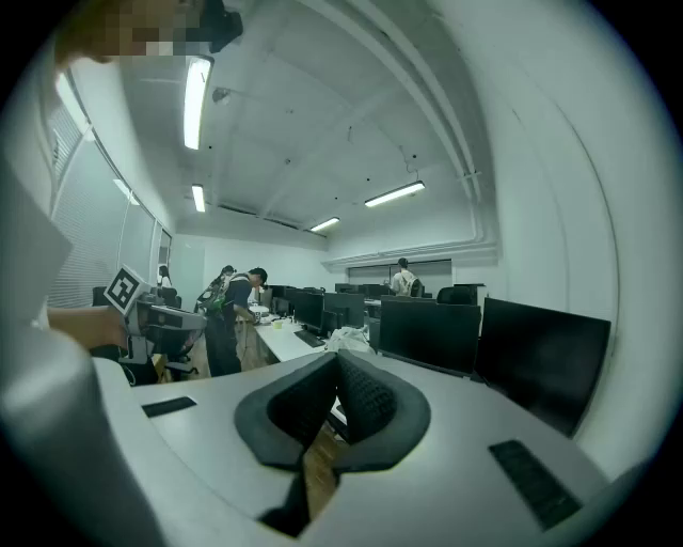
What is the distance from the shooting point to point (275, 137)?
2042 mm

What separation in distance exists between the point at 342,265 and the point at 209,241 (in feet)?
13.801

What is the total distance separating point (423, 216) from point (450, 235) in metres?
0.765

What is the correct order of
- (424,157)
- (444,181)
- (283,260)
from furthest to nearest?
(283,260), (444,181), (424,157)

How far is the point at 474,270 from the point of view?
278.3 cm

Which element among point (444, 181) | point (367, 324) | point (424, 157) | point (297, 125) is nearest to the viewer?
point (367, 324)

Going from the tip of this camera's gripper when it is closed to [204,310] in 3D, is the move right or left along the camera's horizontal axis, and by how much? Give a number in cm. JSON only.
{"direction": "left", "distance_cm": 139.8}

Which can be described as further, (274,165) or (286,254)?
(286,254)

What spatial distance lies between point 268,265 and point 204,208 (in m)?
2.366

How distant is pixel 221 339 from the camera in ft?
4.561

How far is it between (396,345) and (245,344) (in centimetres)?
308.6

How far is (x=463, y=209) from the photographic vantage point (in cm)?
263.0

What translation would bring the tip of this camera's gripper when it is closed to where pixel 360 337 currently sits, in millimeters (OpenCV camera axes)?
(147, 419, 991)

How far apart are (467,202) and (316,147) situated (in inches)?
116.53

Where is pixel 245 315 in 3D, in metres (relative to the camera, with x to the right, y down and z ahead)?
(-1.015, 0.484, 1.565)

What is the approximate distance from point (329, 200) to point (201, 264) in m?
3.789

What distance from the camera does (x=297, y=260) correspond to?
529.1 cm

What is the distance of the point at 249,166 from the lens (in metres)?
2.642

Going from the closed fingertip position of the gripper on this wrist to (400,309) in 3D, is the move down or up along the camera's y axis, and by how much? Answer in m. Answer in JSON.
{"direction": "down", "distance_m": 0.163}

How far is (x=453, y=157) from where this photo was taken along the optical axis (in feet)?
5.066

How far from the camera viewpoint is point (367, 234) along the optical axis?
4550 millimetres

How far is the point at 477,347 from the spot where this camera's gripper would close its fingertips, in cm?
79.2

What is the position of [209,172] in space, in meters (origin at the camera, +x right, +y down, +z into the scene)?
(-2.842, -2.137, 2.622)

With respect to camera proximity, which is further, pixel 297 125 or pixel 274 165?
pixel 274 165

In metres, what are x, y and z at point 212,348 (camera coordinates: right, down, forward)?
(-1.403, 0.860, 1.407)

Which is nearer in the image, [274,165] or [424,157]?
[424,157]

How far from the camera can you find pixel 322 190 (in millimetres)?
3565
